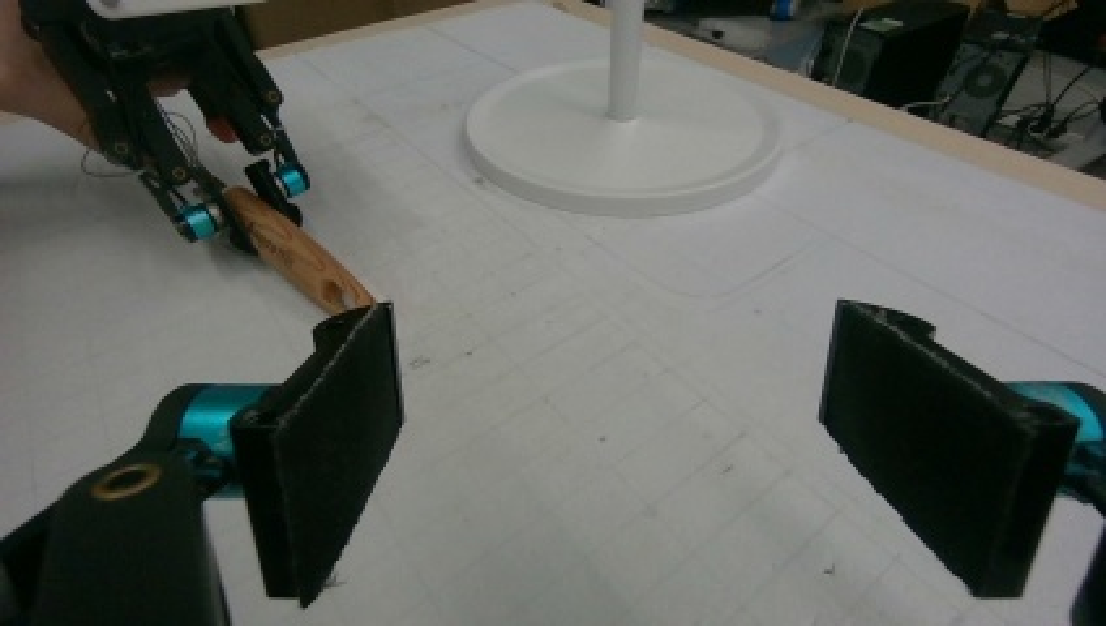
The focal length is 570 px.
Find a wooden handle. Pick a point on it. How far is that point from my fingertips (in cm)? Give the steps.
Where the fingertips would meet: pixel (596, 345), depth ≈ 11.2 cm
Wooden handle: pixel (290, 251), depth ≈ 26.1 cm
Ahead = object depth - fingertip depth = 26.1 - 11.2 = 14.9 cm
Right of the fingertips ≈ -12.9 cm
Down from the fingertips ≈ -3.5 cm
Straight-line distance = √(ahead² + right² + down²) = √(14.9² + (-12.9)² + (-3.5)²) = 20.0 cm
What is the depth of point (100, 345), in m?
0.25
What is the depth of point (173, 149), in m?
0.25
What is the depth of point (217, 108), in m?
0.28
